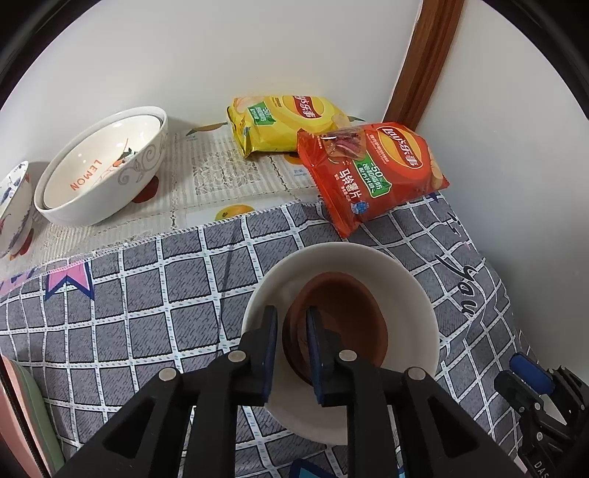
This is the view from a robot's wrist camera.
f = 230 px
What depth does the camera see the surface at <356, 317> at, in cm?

About 14.0 centimeters.

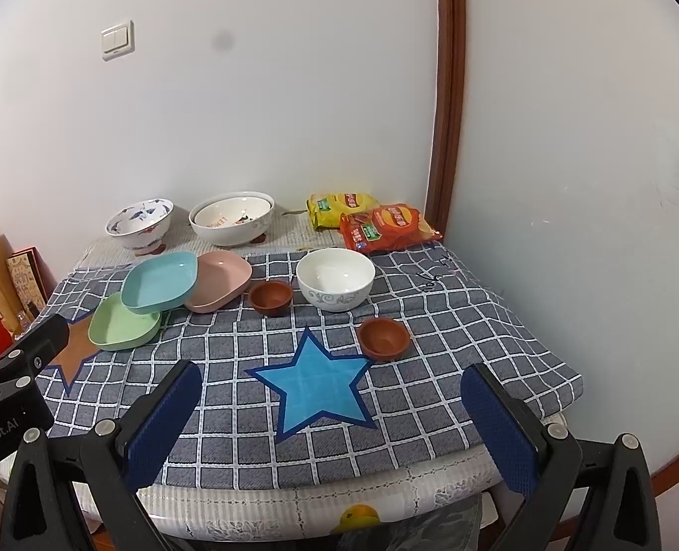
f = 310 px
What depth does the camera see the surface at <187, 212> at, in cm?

About 72.2 centimeters.

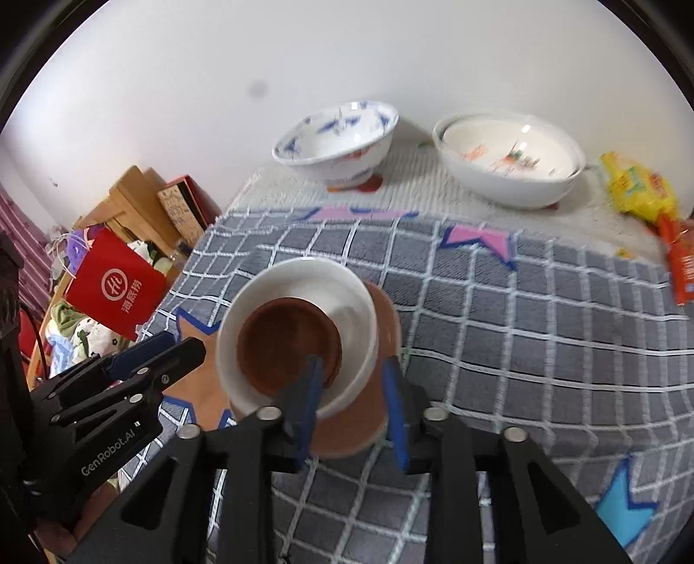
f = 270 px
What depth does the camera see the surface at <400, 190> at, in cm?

About 33.0 centimeters.

